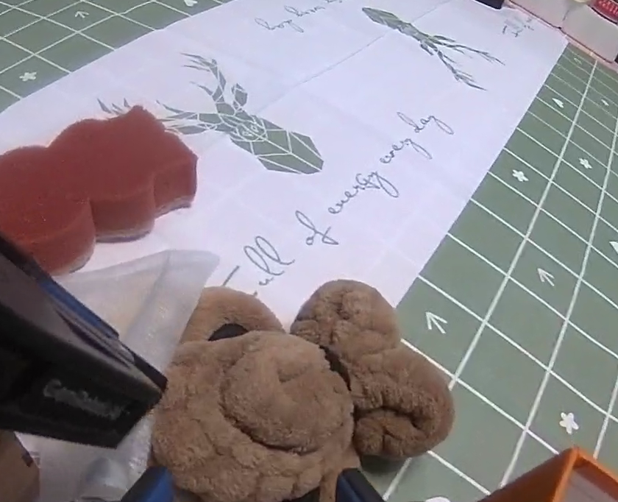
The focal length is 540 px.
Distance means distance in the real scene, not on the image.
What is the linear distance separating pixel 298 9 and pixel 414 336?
38.1cm

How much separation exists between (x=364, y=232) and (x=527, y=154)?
0.208m

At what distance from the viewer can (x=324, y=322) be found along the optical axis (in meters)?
0.233

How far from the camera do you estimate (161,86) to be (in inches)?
15.40

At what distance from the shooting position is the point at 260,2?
522mm

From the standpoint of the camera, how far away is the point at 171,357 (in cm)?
20.3

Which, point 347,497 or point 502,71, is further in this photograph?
point 502,71

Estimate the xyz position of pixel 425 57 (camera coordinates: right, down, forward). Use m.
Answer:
(0.116, -0.193, 0.517)

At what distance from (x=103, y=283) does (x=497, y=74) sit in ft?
1.503

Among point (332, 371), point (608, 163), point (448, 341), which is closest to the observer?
point (332, 371)

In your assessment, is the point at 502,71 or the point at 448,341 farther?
the point at 502,71

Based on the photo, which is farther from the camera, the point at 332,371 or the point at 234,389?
the point at 332,371

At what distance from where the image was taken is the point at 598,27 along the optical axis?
696 millimetres

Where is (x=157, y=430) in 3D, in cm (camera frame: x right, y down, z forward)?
(-5.1, 6.0, 17.7)

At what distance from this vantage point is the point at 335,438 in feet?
0.667

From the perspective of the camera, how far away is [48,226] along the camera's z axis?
0.247m

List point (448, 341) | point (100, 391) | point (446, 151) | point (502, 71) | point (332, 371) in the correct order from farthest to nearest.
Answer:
point (502, 71) → point (446, 151) → point (448, 341) → point (332, 371) → point (100, 391)

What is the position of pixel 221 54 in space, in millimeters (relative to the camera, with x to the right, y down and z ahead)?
(-69, -166, 437)

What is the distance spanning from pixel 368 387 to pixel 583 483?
9.5 centimetres

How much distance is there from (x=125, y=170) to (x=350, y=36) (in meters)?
0.313

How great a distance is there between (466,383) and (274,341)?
0.131 meters

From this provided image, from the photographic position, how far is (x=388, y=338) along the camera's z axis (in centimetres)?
22.7

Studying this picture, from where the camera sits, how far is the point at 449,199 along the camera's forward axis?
0.378 metres
